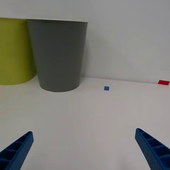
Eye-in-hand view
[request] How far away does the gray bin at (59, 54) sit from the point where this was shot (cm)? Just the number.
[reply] 43.5
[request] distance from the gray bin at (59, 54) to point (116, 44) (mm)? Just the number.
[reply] 261
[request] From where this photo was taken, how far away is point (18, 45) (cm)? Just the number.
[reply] 48.4
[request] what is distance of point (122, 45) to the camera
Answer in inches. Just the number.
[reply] 22.7
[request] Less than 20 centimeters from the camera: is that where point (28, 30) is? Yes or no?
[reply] No.
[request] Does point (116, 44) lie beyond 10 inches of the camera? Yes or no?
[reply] Yes.
